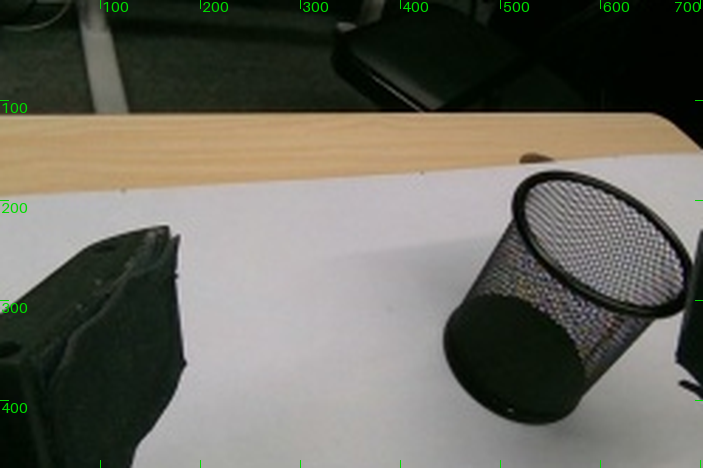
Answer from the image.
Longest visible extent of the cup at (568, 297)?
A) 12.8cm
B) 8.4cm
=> A
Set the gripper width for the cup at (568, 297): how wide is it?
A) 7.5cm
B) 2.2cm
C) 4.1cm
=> A
